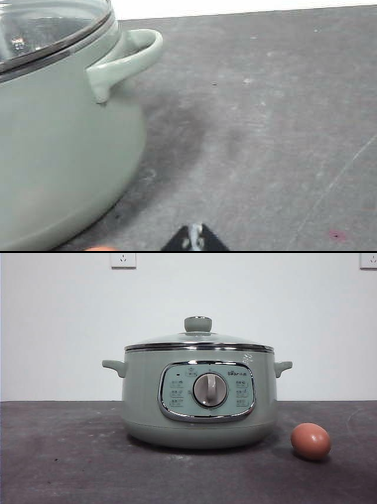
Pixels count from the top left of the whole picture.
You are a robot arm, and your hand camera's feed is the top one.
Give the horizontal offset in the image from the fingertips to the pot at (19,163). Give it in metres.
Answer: 0.099 meters left.
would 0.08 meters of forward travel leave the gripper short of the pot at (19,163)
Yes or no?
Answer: Yes.
